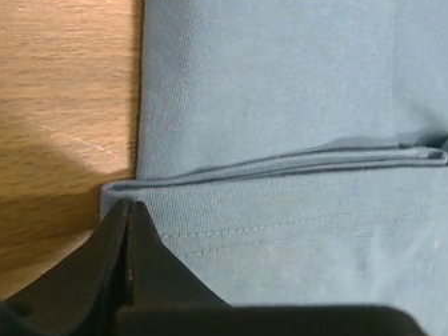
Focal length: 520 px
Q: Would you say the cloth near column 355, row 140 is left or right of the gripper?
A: Right
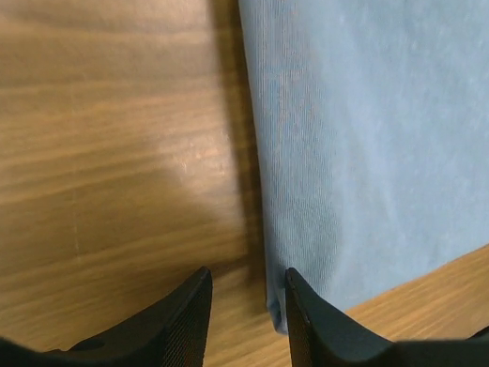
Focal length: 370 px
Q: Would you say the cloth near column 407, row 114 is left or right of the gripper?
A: Right
